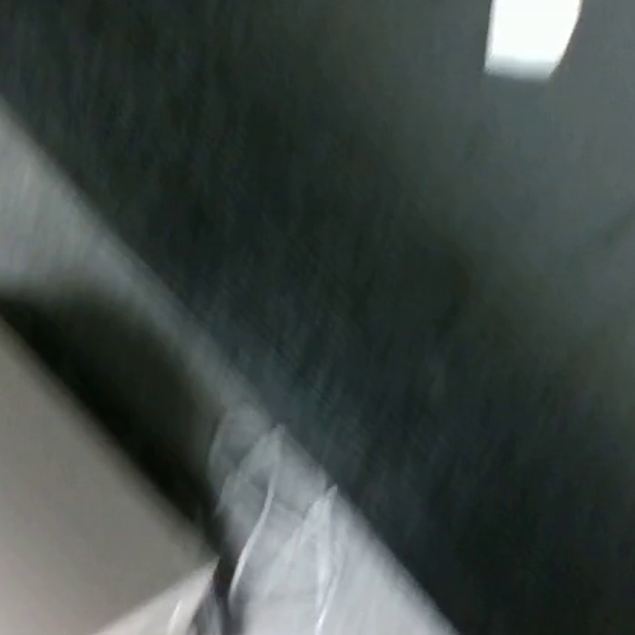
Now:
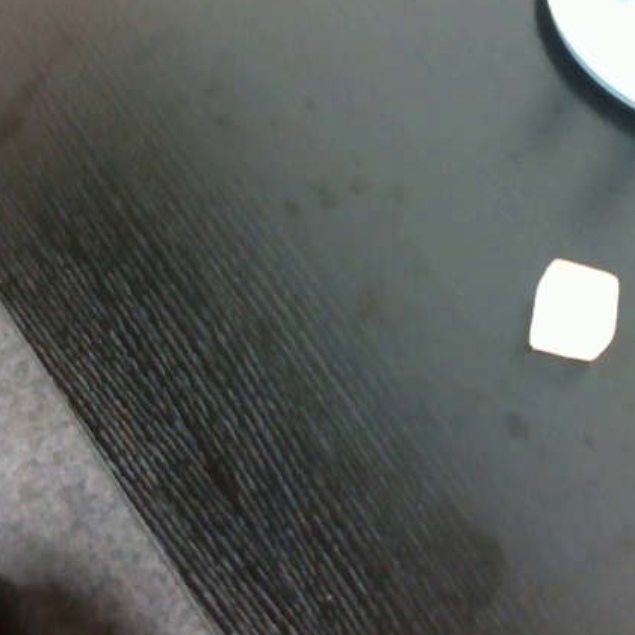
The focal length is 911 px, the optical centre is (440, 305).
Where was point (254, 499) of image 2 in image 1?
[235, 241]
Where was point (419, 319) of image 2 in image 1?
[373, 43]
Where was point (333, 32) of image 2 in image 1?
out of view
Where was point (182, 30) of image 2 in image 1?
out of view
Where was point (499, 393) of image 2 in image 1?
[460, 113]
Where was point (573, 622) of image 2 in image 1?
[538, 319]
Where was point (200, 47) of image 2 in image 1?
out of view
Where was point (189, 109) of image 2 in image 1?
out of view
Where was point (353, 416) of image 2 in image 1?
[318, 152]
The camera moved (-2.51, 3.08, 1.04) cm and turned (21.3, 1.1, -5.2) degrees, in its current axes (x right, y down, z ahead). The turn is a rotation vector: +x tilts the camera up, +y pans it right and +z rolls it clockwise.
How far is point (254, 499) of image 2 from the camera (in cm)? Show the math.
In image 1: (235, 241)
Lens distortion: small
Corrected for the turn = (235, 241) rotated by (-21.3, -1.1, 5.2) degrees = (199, 568)
Parallax in y = 568 - 499 = 69 px
Pixels from centre = 568 - 305 = 263 px
Depth = (focal length * move down - pixels from centre * move ahead) / parallax = (911 * 3.08 - 263 * 1.04) / 69 = (2805.88 - 273.52) / 69 = 2532.36 / 69 = 36.7 cm
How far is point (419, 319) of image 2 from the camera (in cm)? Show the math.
In image 1: (373, 43)
Lens distortion: small
Corrected for the turn = (373, 43) rotated by (-21.3, -1.1, 5.2) degrees = (366, 383)
Parallax in y = 383 - 319 = 64 px
Pixels from centre = 383 - 305 = 78 px
Depth = (focal length * move down - pixels from centre * move ahead) / parallax = (911 * 3.08 - 78 * 1.04) / 64 = (2805.88 - 81.12) / 64 = 2724.76 / 64 = 42.6 cm
